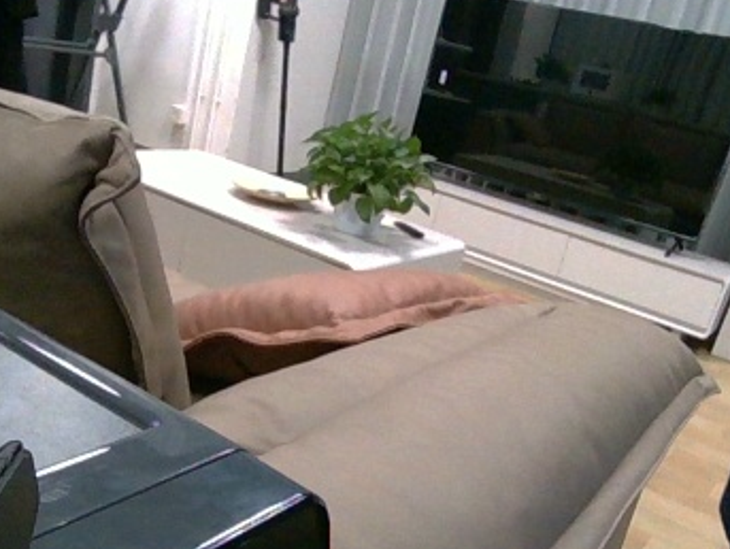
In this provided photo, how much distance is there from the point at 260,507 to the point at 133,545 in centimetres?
4.6

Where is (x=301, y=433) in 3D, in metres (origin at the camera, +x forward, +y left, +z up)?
(0.671, 0.051, -0.126)

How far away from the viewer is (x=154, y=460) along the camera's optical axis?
27.1cm

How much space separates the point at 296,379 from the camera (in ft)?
2.59

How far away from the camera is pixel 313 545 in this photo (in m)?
0.27

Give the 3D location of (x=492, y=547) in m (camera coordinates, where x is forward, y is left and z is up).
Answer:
(0.618, -0.092, -0.199)

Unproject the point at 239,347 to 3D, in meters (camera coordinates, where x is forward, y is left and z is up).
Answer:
(1.120, 0.168, -0.098)

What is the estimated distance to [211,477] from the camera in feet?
0.88

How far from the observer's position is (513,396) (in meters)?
0.80

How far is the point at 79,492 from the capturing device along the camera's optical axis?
243mm

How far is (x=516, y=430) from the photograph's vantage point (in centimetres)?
74.7

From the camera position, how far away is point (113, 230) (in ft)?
2.10

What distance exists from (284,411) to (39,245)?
0.785 feet

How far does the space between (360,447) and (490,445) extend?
136mm

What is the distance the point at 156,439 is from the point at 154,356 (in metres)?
0.42

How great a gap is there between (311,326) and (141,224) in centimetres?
44.8

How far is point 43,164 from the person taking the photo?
2.031 feet

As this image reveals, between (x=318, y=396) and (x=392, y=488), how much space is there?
7.43 inches
